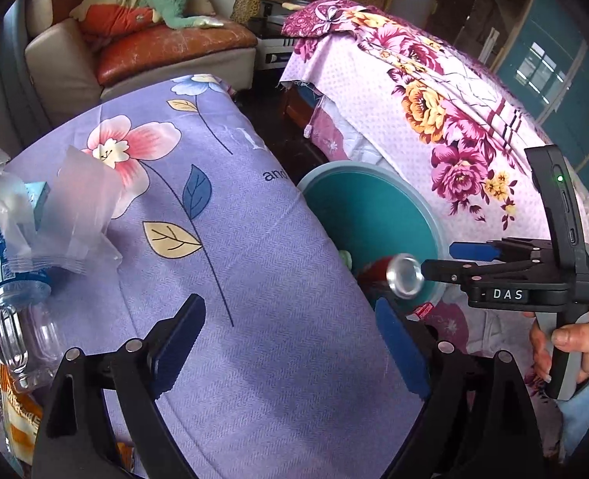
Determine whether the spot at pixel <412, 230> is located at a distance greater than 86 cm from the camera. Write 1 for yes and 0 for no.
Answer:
0
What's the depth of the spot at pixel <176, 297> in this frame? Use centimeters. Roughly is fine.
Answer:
15 cm
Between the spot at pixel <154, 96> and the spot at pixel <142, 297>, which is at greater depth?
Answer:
the spot at pixel <154, 96>
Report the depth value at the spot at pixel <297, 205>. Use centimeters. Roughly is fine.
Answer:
21 cm
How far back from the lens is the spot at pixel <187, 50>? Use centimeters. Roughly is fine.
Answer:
58 cm
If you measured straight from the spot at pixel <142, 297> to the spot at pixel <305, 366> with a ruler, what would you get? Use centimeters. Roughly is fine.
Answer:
13 cm
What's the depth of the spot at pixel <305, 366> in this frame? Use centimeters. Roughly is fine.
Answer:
15 cm
